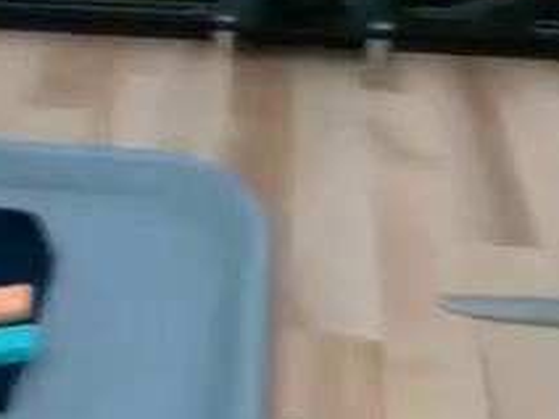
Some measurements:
Which one is farther, camera-wise: the point at (77,80) or the point at (217,175)?
The point at (77,80).
What's the depth of the point at (151,338) in this frame?
Approx. 39.9 centimeters.
At what distance from the camera does the point at (362,83) appear?
Approx. 61.9 centimeters.
